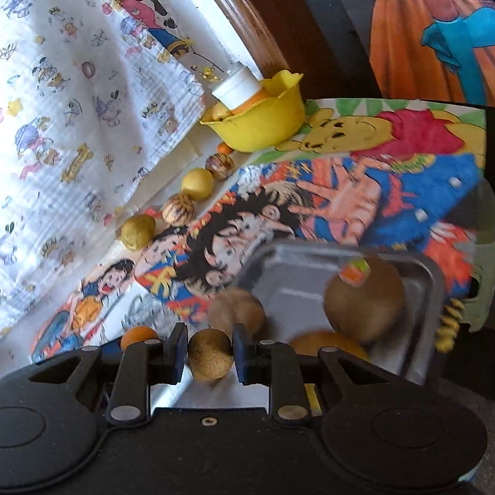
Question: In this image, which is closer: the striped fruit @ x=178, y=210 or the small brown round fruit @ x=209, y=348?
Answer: the small brown round fruit

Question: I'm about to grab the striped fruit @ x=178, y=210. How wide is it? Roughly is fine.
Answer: 0.05 metres

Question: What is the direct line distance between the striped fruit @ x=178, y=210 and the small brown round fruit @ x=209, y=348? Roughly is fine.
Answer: 0.34 metres

